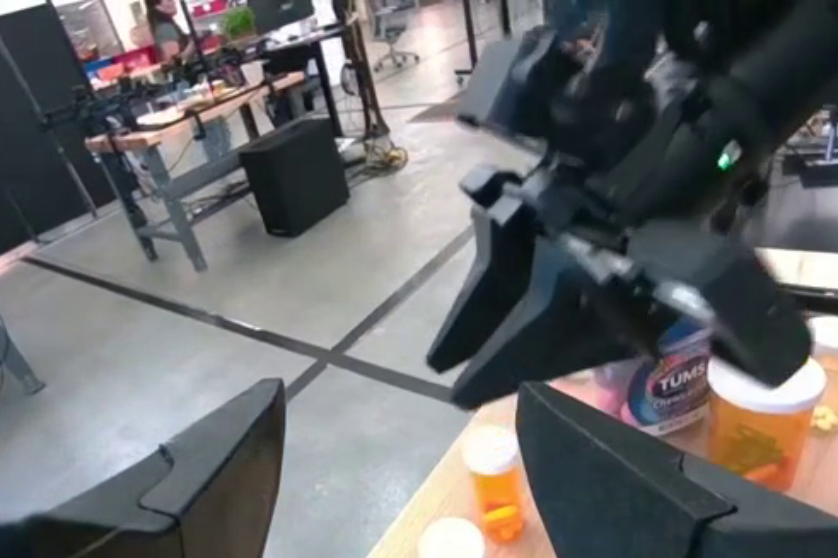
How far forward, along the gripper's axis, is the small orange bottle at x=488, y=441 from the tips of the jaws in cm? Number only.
13.9

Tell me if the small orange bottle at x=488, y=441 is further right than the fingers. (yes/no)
Yes.

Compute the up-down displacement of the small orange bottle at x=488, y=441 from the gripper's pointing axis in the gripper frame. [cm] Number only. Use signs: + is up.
-9.8

